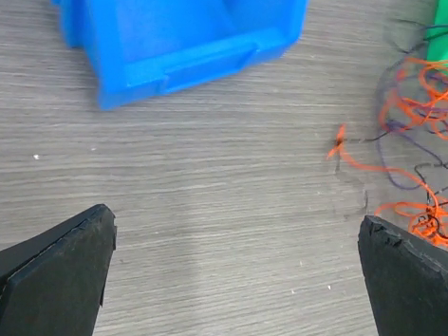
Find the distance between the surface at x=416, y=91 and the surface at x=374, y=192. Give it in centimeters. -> It's about 13.2 centimeters.
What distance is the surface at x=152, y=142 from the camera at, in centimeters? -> About 30.7 centimeters from the camera.
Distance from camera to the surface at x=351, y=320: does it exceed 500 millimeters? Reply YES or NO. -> NO
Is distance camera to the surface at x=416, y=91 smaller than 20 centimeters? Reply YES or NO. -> NO
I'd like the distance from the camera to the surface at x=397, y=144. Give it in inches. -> Looks like 15.5 inches.
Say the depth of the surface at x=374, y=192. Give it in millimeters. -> Around 370 millimeters.
